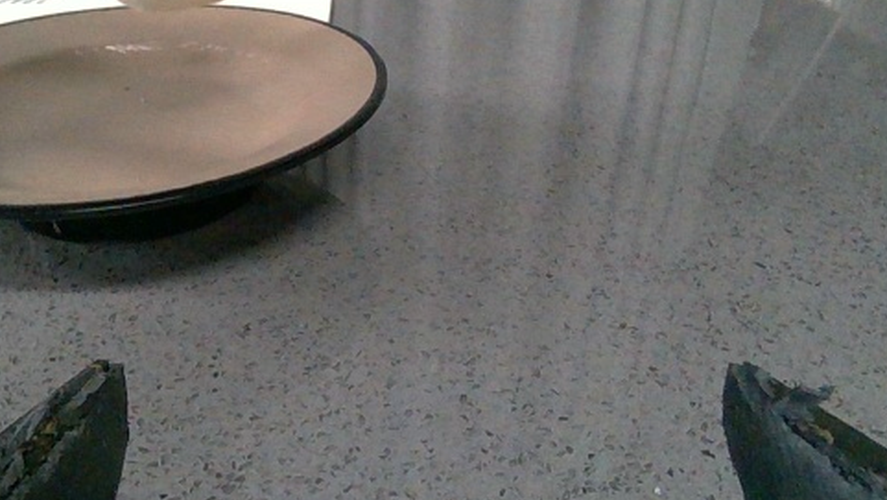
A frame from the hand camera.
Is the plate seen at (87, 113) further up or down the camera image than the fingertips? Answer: up
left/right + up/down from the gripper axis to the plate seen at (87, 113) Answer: 0.134 m left / 0.062 m down
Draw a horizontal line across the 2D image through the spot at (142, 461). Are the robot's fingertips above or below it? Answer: above
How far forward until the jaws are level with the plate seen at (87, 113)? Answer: 0.252 m
